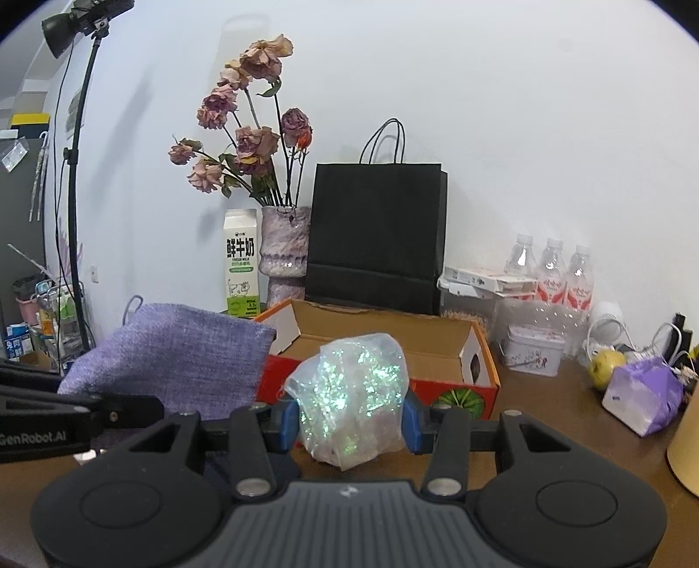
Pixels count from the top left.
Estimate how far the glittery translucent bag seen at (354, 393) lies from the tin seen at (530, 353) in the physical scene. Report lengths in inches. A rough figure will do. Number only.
18
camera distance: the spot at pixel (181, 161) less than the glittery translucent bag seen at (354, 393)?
No
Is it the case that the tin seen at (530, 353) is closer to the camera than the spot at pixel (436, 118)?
Yes
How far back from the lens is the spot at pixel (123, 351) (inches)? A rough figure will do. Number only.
6
